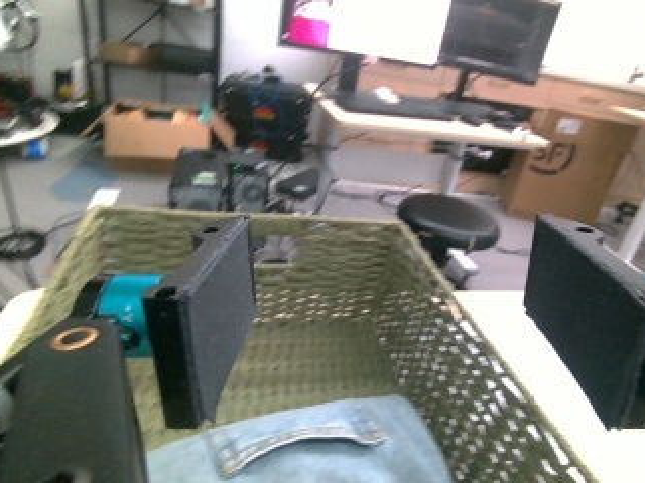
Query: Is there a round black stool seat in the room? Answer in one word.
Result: Yes
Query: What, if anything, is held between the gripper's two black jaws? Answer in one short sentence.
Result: The gripper isn't holding anything between its jaws.
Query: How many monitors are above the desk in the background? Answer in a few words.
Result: Two monitors
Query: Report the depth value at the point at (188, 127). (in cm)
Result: 231.3
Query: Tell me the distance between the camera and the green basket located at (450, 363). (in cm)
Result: 29.9
